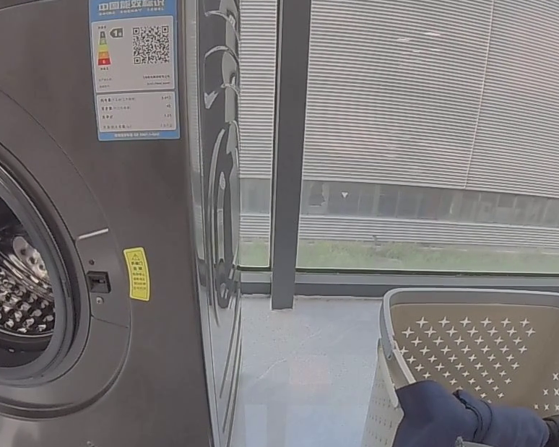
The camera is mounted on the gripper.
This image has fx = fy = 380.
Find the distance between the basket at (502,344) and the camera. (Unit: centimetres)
59.4

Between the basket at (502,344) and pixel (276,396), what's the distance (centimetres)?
48.6

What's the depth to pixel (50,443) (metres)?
0.437

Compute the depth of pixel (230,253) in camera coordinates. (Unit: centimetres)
53.6

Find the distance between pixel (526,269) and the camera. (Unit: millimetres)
1276

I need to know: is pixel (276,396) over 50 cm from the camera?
Yes

